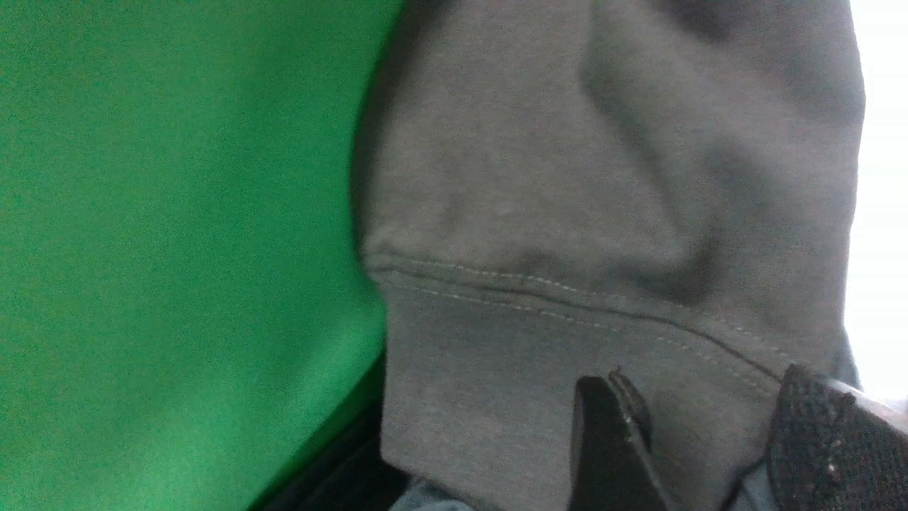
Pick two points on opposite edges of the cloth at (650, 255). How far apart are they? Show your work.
Physical size: about 9.9 cm
Edges: (362, 255), (846, 255)
Apparent size = 846 - 362 = 484 px
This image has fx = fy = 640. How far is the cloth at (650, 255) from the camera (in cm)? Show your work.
Distance = focal length * physical size / apparent size = 640 * 9.9 / 484 = 13.1 cm
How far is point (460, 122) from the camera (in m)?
0.15
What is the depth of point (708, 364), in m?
0.12
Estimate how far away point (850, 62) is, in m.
0.12
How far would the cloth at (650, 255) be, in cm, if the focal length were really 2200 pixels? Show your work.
Distance = focal length * physical size / apparent size = 2200 * 9.9 / 484 = 45.0 cm
